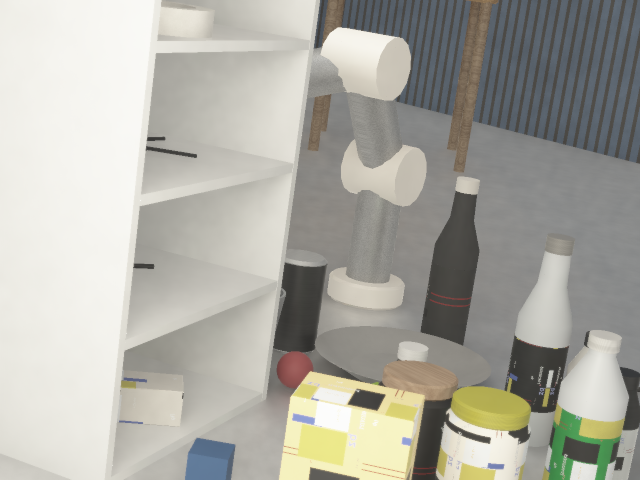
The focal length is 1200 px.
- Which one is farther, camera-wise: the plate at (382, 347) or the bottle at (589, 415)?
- The plate
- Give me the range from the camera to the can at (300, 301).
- Roughly 1.48 m
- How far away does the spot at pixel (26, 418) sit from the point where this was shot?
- Roughly 1.10 m
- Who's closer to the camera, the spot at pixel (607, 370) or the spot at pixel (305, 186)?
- The spot at pixel (607, 370)
